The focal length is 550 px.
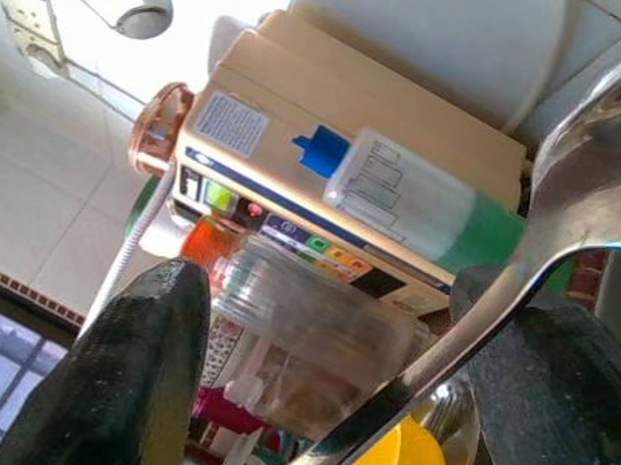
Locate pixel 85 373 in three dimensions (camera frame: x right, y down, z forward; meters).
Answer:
(-0.027, 0.017, 0.062)

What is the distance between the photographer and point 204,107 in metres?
0.405

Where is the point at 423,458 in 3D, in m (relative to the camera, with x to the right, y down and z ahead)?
(0.071, 0.144, 0.339)

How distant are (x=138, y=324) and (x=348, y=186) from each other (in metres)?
0.296

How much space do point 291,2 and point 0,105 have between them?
0.776 m

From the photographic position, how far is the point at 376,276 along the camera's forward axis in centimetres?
47.6

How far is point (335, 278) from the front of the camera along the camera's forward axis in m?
0.515

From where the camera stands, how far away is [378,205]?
0.361m

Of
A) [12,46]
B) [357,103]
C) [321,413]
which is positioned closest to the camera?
[357,103]

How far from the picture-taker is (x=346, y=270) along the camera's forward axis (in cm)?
49.1

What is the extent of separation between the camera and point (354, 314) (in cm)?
50.2

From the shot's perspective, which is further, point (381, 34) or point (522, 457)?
point (381, 34)

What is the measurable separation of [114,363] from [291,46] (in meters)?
0.418

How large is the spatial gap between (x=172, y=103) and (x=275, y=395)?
327 mm

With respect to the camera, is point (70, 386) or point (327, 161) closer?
point (70, 386)

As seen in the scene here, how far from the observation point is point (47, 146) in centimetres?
100.7

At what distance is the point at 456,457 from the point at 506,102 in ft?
1.004

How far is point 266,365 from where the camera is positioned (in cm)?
53.3

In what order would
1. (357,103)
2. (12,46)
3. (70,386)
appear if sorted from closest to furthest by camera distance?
(70,386)
(357,103)
(12,46)

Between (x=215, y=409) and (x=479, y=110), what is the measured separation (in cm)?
55.7

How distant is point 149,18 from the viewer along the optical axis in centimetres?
57.2

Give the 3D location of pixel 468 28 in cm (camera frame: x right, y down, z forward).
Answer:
(12.8, -16.5, 44.2)

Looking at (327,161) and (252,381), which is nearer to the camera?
(327,161)
